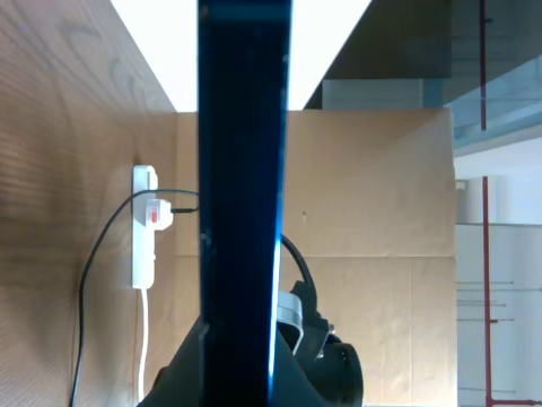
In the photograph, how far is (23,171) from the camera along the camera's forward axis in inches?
11.04

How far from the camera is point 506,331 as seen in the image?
3122mm

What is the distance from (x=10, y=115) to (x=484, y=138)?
2.06m

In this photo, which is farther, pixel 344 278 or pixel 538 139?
pixel 538 139

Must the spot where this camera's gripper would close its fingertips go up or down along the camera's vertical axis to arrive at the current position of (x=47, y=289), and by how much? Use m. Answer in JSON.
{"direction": "down", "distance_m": 0.046}

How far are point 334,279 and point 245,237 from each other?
1007mm

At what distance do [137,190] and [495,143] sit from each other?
1716 mm

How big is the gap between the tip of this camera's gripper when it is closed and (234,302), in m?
0.04

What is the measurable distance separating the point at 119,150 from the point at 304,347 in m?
0.44

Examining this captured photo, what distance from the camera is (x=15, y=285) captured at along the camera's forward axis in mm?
269

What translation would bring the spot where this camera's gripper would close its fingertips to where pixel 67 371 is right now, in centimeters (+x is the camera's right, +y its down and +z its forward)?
(-20.0, 13.9, 26.2)

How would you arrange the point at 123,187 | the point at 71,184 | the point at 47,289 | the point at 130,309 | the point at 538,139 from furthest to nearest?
the point at 538,139 > the point at 130,309 > the point at 123,187 > the point at 71,184 > the point at 47,289

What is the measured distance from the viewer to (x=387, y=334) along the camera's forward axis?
1030mm

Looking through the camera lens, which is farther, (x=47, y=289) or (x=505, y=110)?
(x=505, y=110)

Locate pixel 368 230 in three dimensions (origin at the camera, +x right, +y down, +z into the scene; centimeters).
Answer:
(26.2, 7.2, 102.7)

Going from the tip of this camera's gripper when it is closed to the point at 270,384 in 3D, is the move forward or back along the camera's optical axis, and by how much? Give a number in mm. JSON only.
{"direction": "back", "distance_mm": 33}

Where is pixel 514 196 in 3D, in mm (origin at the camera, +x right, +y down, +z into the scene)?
(1894, -57, 3036)

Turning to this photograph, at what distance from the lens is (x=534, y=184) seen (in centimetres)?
303.3

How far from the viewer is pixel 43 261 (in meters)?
0.31

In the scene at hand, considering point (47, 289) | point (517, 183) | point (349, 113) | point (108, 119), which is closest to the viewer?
point (47, 289)

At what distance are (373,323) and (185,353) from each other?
1.04 m

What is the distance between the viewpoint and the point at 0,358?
0.25m

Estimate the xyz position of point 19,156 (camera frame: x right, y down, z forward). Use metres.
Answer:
(-0.202, -0.038, 0.275)

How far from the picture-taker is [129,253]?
1.878 feet

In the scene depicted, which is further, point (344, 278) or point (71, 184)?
point (344, 278)

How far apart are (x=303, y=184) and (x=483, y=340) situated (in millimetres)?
2896

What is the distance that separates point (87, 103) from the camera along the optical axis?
40.8 cm
